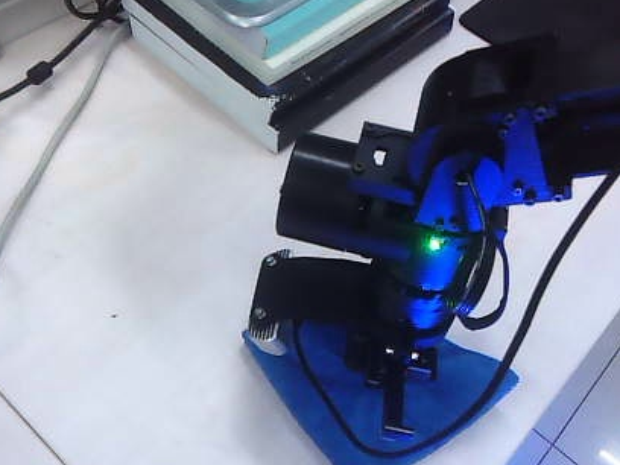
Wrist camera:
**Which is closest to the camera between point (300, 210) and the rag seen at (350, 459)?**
Point (300, 210)

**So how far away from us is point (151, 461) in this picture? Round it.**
Roughly 19 in

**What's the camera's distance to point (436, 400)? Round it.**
Roughly 21 in

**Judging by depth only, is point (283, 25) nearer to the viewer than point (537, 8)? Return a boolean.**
True

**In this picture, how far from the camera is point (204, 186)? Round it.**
Roughly 25 in

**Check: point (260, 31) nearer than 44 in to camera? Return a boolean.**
True

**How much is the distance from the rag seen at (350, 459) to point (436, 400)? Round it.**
Roughly 3 in

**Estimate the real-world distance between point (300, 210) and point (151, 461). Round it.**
Roughly 9 in

